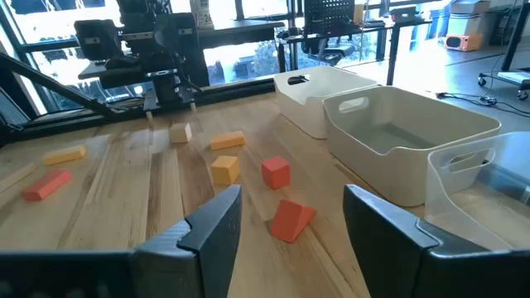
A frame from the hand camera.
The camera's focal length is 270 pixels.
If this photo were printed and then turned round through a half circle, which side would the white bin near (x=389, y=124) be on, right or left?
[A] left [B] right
A
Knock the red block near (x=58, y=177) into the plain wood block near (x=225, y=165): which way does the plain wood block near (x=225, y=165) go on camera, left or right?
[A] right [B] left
A
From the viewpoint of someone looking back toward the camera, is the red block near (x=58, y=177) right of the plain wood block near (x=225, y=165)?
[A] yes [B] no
A
